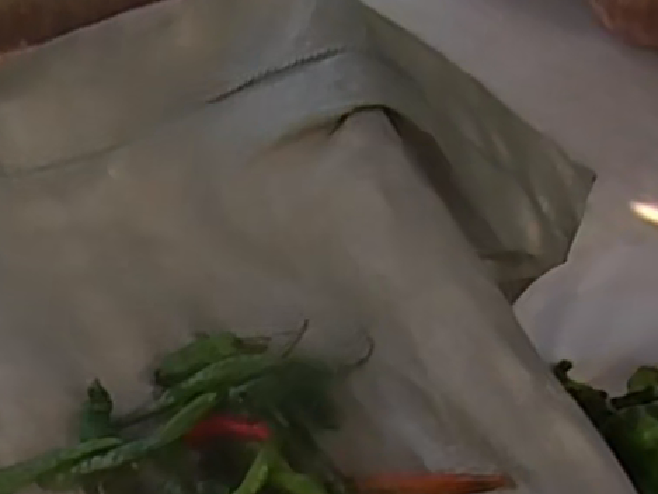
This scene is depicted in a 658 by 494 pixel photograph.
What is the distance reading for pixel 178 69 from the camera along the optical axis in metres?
0.635

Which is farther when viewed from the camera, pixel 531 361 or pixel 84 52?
pixel 84 52

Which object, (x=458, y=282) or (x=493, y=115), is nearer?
(x=458, y=282)

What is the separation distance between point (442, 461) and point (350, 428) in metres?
0.063

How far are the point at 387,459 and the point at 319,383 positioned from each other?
0.061 m

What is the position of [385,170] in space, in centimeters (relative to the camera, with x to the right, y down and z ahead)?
(3.5, -4.7, 52.4)

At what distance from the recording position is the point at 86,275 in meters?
0.575

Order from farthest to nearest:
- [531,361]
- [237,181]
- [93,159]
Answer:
[93,159] → [237,181] → [531,361]

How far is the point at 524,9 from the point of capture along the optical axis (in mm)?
1825

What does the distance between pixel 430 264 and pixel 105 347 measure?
0.725ft

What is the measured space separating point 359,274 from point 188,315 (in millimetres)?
132

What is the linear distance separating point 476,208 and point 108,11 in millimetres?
313

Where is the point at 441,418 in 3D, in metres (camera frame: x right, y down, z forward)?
(0.063, 0.097, 0.472)

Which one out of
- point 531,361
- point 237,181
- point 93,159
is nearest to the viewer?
point 531,361

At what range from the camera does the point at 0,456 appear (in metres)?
0.484

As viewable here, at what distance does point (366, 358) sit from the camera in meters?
0.512

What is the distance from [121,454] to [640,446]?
36.9 centimetres

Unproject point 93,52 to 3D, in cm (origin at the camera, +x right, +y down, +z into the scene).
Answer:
(-17.8, -14.7, 62.6)

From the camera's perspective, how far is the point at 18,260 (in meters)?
0.574

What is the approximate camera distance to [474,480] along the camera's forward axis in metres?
0.455

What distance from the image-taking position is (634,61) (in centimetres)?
172.1

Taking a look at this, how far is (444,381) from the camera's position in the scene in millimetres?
476

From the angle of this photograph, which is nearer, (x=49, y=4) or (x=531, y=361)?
(x=531, y=361)
